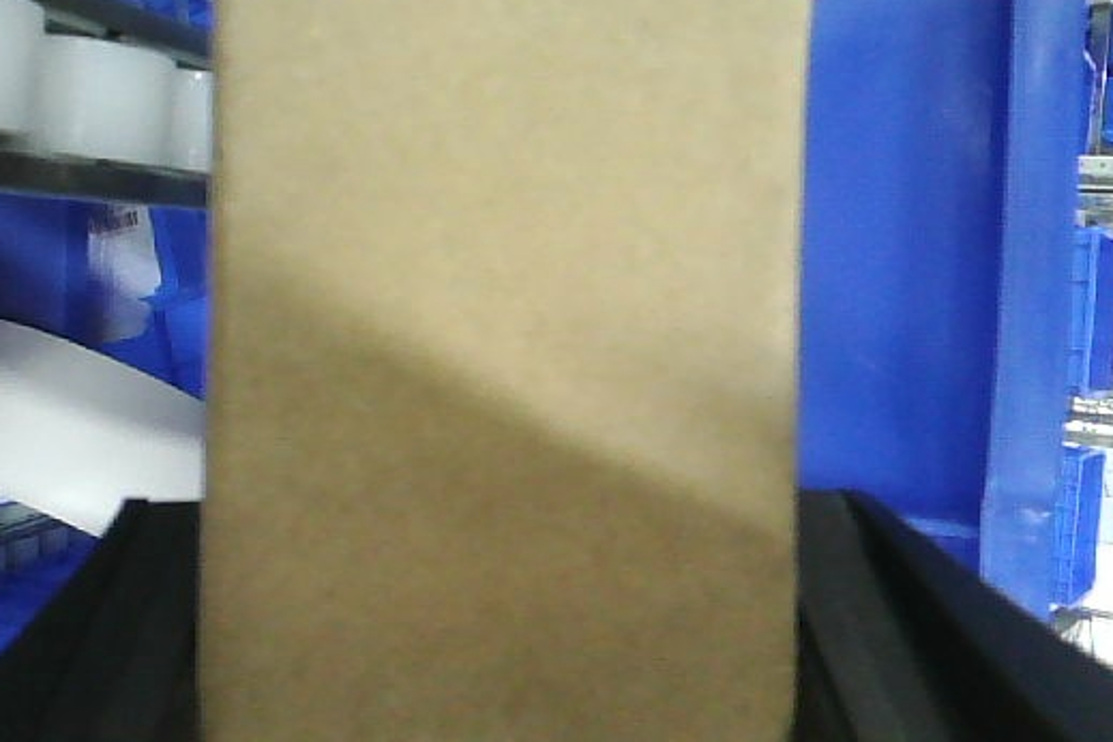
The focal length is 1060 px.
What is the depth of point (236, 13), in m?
0.083
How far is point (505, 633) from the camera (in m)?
0.083
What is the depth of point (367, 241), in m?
0.080
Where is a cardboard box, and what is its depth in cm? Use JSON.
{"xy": [502, 273], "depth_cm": 8.0}
